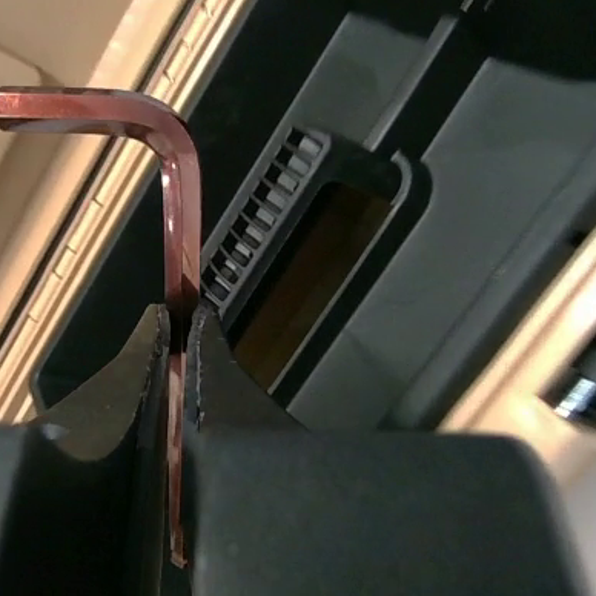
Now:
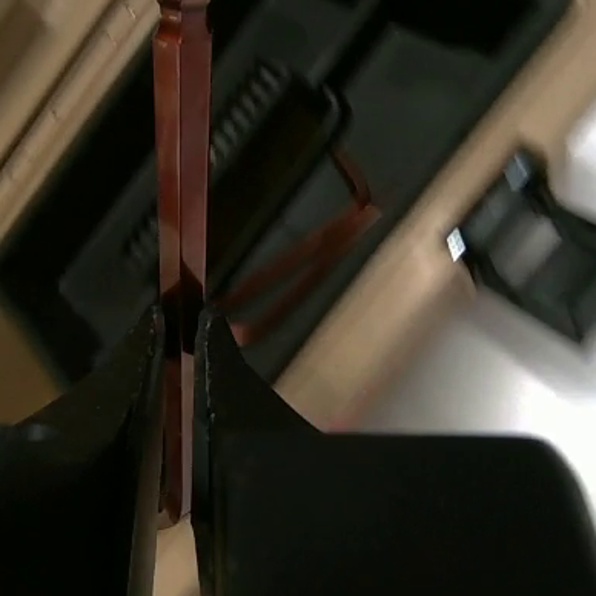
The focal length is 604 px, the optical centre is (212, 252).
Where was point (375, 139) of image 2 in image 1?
[465, 219]
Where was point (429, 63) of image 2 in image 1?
[539, 109]
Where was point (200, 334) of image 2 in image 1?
on the gripper
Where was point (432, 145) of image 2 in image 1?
[525, 252]
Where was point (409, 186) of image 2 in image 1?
[491, 317]
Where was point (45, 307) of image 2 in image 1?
hidden
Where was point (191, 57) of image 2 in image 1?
moved
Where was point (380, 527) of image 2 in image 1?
on the gripper
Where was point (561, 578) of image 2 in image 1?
on the gripper
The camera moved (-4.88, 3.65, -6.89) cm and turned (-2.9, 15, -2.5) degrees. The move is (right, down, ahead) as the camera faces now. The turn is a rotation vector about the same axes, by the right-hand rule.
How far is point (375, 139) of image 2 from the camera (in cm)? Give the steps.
In image 1: (465, 219)
Lens distortion: small
With the camera's turn undone = (465, 219) rotated by (2.9, -15, 2.5) degrees = (296, 198)
Disparity in x = 296 - 375 = -79 px
Pixels from centre = 296 - 212 = 84 px
Depth = (focal length * move right - pixels from centre * move ahead) / disparity = (604 * (-4.88) - 84 * (-6.89)) / (-79) = (-2947.52 - (-578.76)) / (-79) = -2368.76 / (-79) = 30.0 cm
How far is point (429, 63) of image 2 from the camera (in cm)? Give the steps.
In image 1: (539, 109)
Lens distortion: small
With the camera's turn undone = (539, 109) rotated by (2.9, -15, 2.5) degrees = (365, 102)
Disparity in x = 365 - 429 = -64 px
Pixels from centre = 365 - 212 = 153 px
Depth = (focal length * move right - pixels from centre * move ahead) / disparity = (604 * (-4.88) - 153 * (-6.89)) / (-64) = (-2947.52 - (-1054.17)) / (-64) = -1893.35 / (-64) = 29.6 cm
